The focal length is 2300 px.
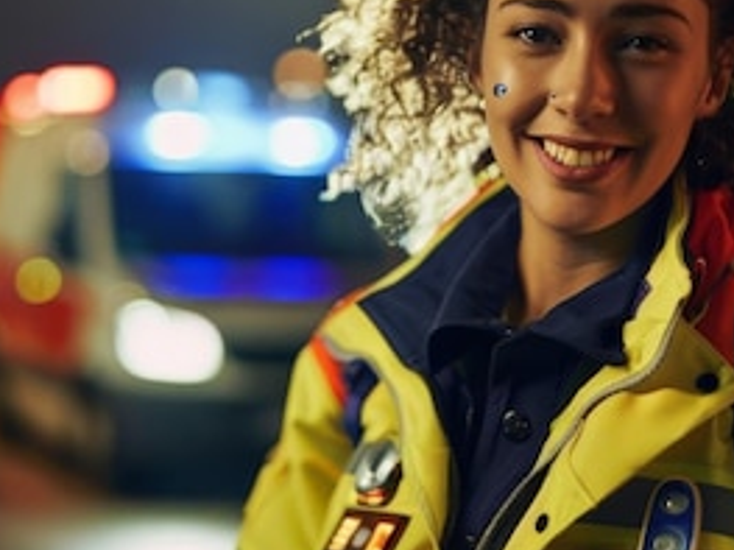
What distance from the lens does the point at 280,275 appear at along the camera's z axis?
14163 millimetres

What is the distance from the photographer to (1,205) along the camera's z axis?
55.0 ft

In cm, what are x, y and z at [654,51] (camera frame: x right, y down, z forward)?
(28, -22, 227)

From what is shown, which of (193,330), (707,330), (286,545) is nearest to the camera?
(707,330)

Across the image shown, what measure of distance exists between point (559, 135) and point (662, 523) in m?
0.43

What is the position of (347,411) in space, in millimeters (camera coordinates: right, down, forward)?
(-22, 152, 2558)

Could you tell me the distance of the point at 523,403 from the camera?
7.67 ft

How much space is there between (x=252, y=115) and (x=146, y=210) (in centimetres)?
117

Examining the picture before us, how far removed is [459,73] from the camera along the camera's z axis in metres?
2.70

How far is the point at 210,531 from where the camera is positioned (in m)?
12.4

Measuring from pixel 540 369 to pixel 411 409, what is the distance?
137 millimetres

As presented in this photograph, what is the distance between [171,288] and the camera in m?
13.8

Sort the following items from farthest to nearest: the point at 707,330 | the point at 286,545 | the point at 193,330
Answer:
the point at 193,330, the point at 286,545, the point at 707,330

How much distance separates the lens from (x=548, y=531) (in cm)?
210

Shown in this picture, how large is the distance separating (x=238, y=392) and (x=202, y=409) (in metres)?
0.24

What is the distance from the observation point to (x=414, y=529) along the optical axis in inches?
90.2

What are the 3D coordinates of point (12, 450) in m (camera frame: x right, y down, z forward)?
(-2.58, 1.28, 16.67)

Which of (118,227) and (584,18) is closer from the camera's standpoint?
(584,18)

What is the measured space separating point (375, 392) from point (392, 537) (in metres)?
0.21

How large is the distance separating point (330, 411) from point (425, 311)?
193mm

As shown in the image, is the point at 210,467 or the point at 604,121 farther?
the point at 210,467

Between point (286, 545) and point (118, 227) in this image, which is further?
point (118, 227)

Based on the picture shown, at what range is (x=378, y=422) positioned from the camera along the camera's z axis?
8.00 ft
